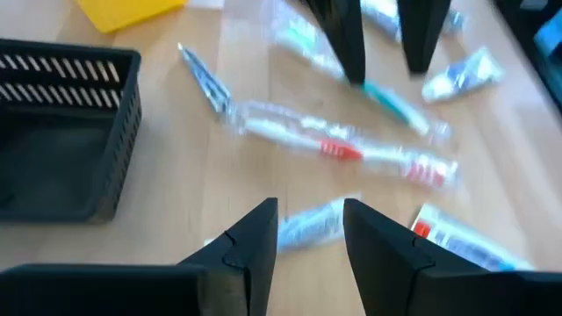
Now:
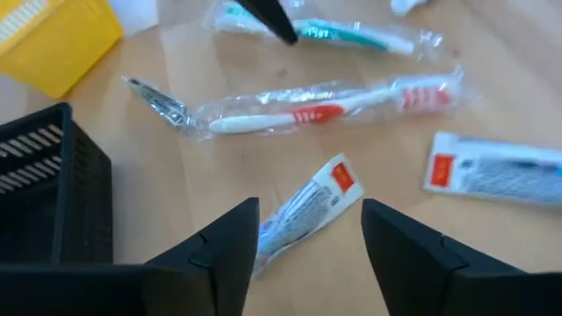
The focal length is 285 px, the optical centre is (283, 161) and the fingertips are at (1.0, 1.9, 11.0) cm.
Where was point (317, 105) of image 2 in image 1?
[343, 146]
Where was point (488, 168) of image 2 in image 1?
[454, 244]
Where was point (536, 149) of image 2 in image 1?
[491, 244]
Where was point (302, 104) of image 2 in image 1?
[332, 140]
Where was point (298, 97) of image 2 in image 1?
[330, 132]
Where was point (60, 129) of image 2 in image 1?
[117, 71]
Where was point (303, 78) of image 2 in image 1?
[335, 115]
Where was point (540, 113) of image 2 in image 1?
[500, 219]
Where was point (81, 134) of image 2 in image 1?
[136, 85]
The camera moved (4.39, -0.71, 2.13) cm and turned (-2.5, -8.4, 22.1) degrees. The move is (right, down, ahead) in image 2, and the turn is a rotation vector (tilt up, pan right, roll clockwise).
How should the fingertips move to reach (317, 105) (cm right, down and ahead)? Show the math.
In image 1: (343, 146)
Lens distortion: small
Without the rotation = (343, 146) rotated by (2.5, 8.4, -22.1) degrees = (375, 102)
Disparity in x = 375 - 317 = 58 px
Pixels from centre = 375 - 283 = 92 px
Depth = (focal length * move right - pixels from centre * move ahead) / disparity = (285 * 4.39 - 92 * 2.13) / 58 = (1251.15 - 195.96) / 58 = 1055.19 / 58 = 18.2 cm
Right of the camera = (x - centre x) * depth / focal length = (317 - 283) * 18.2 / 285 = 2.2 cm
Down from the camera = (y - centre y) * depth / focal length = (105 - 161) * 18.2 / 285 = -3.6 cm
Offset = (right, down, depth) - fingertips = (2.2, -3.6, 18.2) - (1.0, 1.9, 11.0) = (1.2, -5.5, 7.2) cm
Between the fingers? no
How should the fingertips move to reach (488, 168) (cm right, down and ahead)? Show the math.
In image 1: (454, 244)
Lens distortion: small
Without the rotation = (454, 244) rotated by (2.5, 8.4, -22.1) degrees = (534, 154)
Disparity in x = 534 - 488 = 46 px
Pixels from centre = 534 - 283 = 251 px
Depth = (focal length * move right - pixels from centre * move ahead) / disparity = (285 * 4.39 - 251 * 2.13) / 46 = (1251.15 - 534.63) / 46 = 716.52 / 46 = 15.6 cm
Right of the camera: about 11.4 cm
Down from the camera: about 0.4 cm
Offset = (right, down, depth) - fingertips = (11.4, 0.4, 15.6) - (1.0, 1.9, 11.0) = (10.4, -1.5, 4.6) cm
Between the fingers? no
